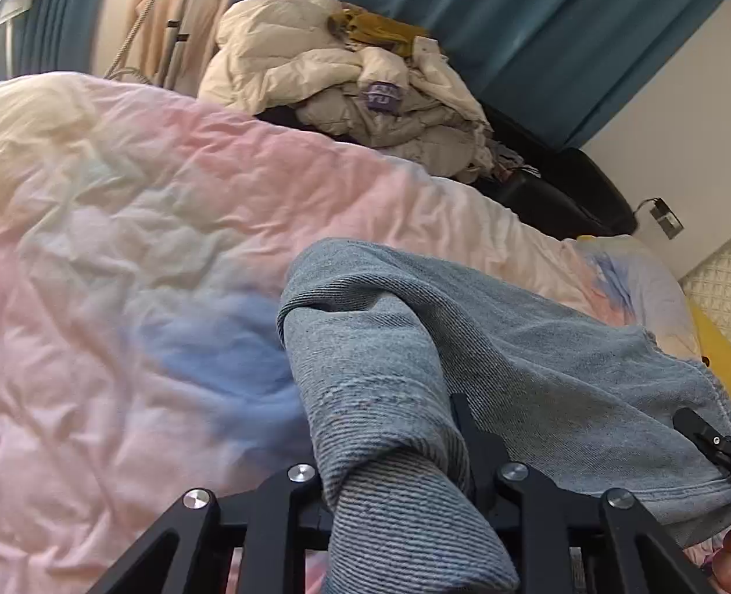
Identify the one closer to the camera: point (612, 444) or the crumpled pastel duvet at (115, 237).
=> Point (612, 444)
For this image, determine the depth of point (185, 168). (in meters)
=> 0.347 m
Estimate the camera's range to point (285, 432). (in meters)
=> 0.257 m
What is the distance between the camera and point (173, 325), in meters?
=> 0.266 m
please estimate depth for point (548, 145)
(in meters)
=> 1.545 m
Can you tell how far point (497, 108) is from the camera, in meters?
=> 1.395 m
